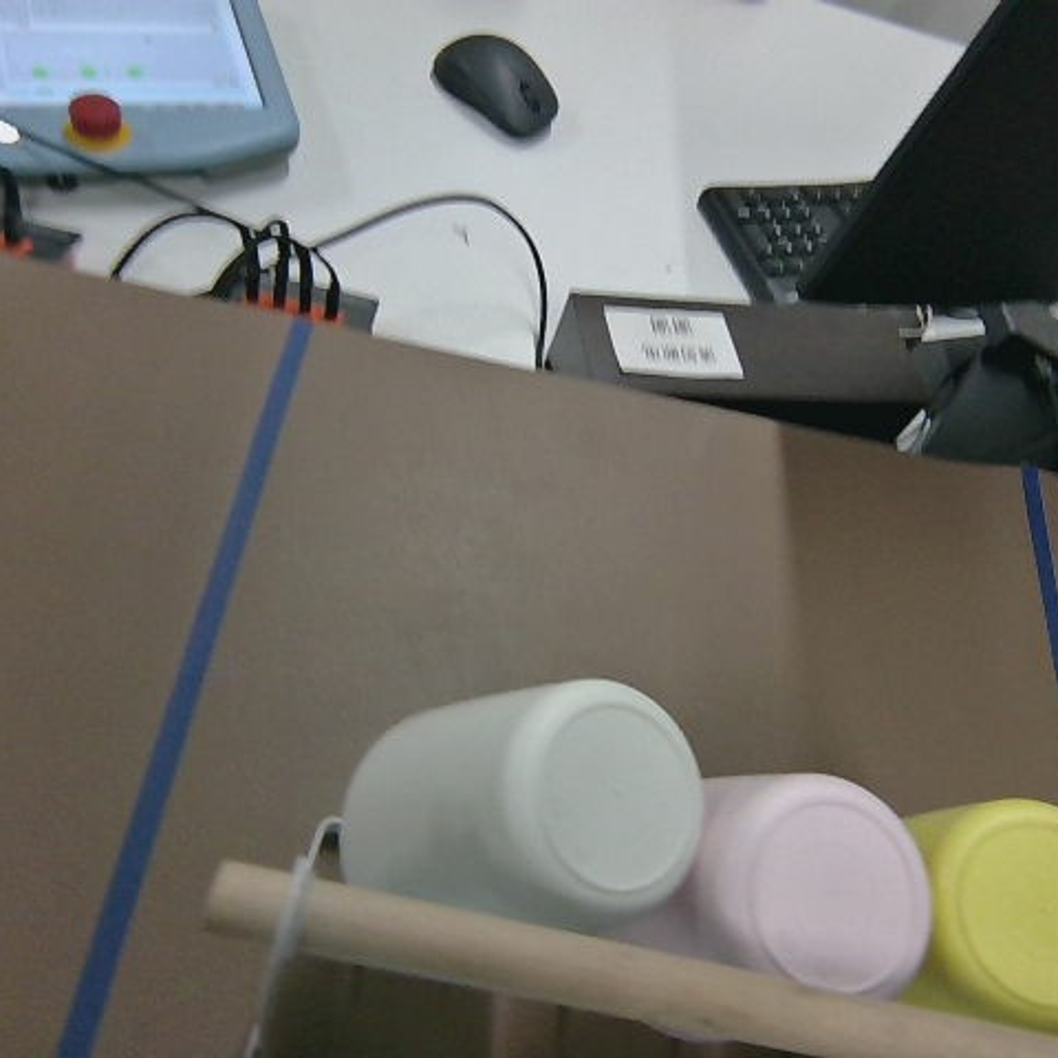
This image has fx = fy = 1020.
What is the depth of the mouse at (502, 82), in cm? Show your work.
Real span ≈ 9.4 cm
Edge pixels: (449, 45), (551, 117)
Apparent span = sqrt((551 - 449)^2 + (117 - 45)^2) = 125 px
Distance from the camera = focal length * real span / apparent span = 1020 * 9.4 / 125 = 76.7 cm
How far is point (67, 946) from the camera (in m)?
0.330
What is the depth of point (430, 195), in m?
0.715
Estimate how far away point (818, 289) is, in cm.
55.0
